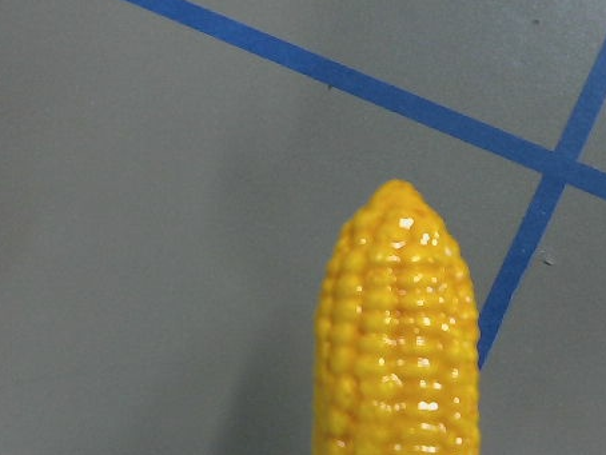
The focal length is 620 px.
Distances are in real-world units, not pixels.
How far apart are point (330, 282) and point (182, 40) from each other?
175mm

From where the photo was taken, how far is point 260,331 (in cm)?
27.0

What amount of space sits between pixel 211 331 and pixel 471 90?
0.154m

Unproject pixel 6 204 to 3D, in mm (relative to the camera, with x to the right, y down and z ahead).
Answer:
(-135, -10, 288)

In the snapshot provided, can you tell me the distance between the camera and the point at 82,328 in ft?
0.925

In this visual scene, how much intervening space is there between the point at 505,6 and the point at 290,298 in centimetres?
15.4

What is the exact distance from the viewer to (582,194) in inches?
9.91

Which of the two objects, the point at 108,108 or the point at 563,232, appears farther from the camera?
the point at 108,108

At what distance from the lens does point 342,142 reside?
0.266 metres

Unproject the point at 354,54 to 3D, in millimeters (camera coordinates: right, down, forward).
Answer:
(22, -75, 266)

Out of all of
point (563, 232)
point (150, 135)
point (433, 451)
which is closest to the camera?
point (433, 451)

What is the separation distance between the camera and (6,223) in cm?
28.7

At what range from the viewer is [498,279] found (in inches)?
10.08

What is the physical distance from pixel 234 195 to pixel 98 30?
0.318 ft

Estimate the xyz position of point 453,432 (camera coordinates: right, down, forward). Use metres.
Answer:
(0.031, 0.042, 0.124)

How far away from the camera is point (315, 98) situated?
0.268 metres

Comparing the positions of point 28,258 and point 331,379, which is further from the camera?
point 28,258

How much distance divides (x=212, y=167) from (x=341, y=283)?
148 mm

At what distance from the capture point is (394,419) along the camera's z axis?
0.407 feet

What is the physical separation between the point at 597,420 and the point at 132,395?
0.661ft

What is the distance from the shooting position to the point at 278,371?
0.269 metres

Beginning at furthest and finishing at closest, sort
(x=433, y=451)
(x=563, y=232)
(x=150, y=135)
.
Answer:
(x=150, y=135) → (x=563, y=232) → (x=433, y=451)

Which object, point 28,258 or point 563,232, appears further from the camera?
point 28,258
